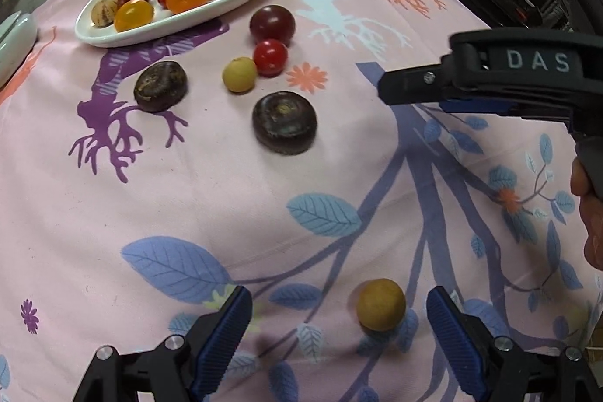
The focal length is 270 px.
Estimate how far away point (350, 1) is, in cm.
23.7
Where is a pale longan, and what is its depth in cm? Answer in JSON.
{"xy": [238, 75], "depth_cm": 15.9}
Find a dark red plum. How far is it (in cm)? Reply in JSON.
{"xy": [272, 23], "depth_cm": 16.5}
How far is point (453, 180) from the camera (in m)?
0.195
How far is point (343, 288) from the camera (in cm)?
15.2
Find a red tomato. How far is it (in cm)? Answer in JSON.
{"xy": [270, 57], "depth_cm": 16.8}
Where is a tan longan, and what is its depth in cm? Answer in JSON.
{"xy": [381, 304], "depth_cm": 13.2}
